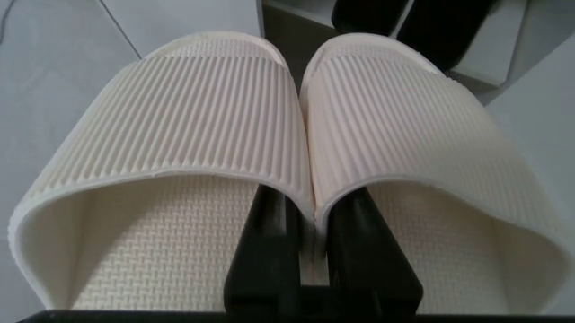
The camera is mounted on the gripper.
Can you see whether pixel x=17, y=181 or pixel x=37, y=22 is farther from the camera?

pixel x=37, y=22

